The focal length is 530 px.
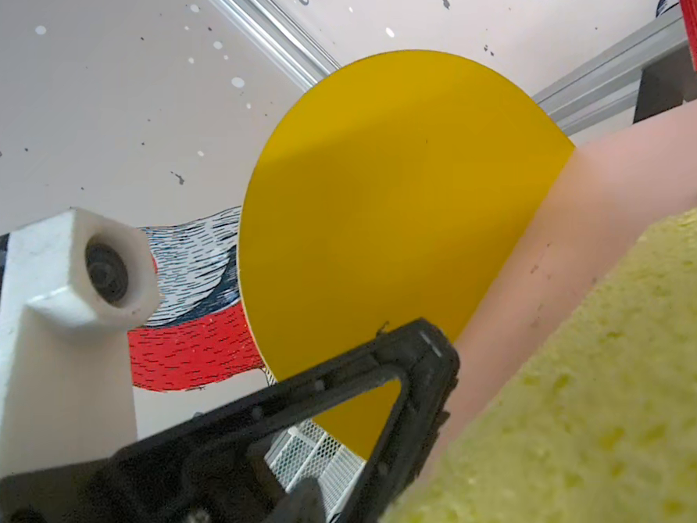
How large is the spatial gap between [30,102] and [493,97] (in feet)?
1.648

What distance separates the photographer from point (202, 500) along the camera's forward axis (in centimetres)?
14.4

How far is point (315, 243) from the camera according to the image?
0.262m

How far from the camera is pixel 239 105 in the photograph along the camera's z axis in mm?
650

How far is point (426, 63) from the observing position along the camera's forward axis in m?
0.278

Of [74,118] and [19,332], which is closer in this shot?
[19,332]

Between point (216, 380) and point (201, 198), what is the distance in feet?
0.600

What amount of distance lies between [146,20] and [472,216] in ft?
1.646

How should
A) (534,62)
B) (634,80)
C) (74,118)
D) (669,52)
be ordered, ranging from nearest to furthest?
(669,52), (634,80), (534,62), (74,118)

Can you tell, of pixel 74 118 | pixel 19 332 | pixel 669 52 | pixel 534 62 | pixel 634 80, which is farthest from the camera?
pixel 74 118

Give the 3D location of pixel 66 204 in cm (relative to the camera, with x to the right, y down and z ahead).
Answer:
(-26.1, -5.8, 61.4)

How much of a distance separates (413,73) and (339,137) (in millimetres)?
53

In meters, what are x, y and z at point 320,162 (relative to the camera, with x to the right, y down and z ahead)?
(-0.011, -0.045, 0.264)

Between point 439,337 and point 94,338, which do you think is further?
point 94,338

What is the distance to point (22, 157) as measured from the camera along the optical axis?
608 mm

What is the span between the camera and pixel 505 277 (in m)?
0.272

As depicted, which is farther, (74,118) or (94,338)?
(74,118)

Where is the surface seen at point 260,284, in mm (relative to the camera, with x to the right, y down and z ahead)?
(-35, 8, 256)

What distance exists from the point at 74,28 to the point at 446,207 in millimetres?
511

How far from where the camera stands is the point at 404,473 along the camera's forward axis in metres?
0.139

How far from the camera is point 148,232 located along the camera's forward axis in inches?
24.74

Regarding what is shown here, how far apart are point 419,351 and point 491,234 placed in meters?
0.155

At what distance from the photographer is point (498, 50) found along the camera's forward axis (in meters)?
0.436
